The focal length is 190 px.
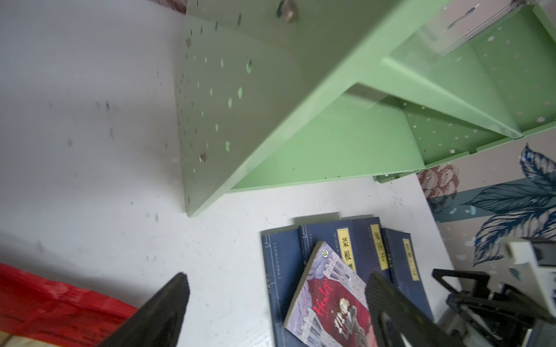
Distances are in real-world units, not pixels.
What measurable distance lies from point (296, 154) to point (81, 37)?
1.088 ft

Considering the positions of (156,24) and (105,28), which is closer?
(105,28)

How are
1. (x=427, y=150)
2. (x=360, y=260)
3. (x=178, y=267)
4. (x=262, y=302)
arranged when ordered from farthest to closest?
(x=427, y=150) → (x=360, y=260) → (x=262, y=302) → (x=178, y=267)

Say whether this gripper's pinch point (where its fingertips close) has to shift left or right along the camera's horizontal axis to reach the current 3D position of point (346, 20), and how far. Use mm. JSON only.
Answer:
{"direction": "right", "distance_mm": 20}

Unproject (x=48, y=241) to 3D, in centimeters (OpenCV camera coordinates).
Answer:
(-22.6, 6.7, 19.3)

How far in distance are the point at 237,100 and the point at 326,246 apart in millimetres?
288

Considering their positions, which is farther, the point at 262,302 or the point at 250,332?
the point at 262,302

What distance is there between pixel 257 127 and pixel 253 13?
0.168 ft

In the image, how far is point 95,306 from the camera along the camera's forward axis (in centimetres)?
18.0

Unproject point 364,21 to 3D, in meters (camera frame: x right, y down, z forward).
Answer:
(0.023, -0.036, 0.051)

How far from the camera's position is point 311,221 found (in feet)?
1.261

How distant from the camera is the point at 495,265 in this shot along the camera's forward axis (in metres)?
0.603

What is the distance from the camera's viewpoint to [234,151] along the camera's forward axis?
122 millimetres

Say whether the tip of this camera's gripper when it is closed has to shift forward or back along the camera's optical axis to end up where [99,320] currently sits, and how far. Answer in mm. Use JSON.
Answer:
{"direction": "forward", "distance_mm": 80}

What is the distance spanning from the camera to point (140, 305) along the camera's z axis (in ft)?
0.700

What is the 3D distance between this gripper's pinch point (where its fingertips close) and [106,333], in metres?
0.186

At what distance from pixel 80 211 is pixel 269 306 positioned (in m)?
0.260

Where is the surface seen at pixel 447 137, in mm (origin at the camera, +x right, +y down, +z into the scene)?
(369, -65, 422)

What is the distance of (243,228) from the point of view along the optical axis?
0.997 ft

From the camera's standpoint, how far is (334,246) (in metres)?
0.366

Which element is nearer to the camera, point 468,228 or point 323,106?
point 323,106

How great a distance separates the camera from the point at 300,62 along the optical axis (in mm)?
70

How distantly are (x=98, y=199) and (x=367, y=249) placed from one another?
1.547ft

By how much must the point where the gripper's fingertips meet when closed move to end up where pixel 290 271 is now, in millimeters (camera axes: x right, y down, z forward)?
(23, 103, 220)

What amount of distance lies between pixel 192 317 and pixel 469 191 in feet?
2.790

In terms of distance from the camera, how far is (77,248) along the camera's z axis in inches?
7.95

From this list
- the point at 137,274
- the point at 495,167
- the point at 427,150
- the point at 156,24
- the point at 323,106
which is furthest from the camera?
the point at 495,167
